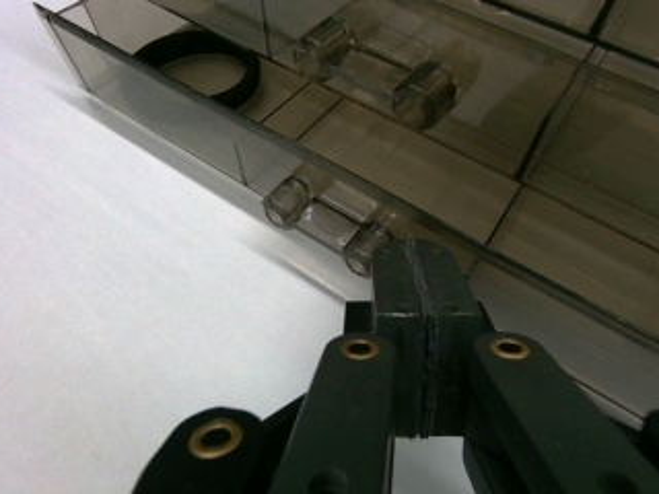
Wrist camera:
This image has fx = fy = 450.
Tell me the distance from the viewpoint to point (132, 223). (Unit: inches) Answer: ~5.5 inches.
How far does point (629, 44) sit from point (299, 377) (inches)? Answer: ~3.8 inches.
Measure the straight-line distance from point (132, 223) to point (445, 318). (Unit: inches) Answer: ~4.1 inches.
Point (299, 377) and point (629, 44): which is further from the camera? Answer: Point (299, 377).
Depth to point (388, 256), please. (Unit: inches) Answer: ~3.6 inches.
